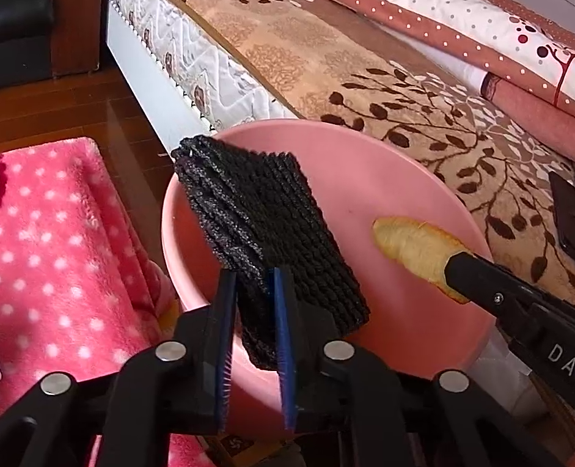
**How far is the pink spotted blanket at (20, 243) from me, looking through this camera in inches? If something is missing from the image, reply "unknown".**
About 7.2 inches

**What is the depth value of point (106, 345) in inches?**
About 6.5 inches

**Is the bed at (313, 48) less than 30 inches away from where the picture was taken? (Y/N)
If something is missing from the image, reply "unknown".**
Y

**Check whether the camera can see a pink bin. (Y/N)**
Y

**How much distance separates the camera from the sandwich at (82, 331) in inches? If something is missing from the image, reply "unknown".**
unknown

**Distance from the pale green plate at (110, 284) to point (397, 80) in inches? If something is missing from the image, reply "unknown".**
unknown

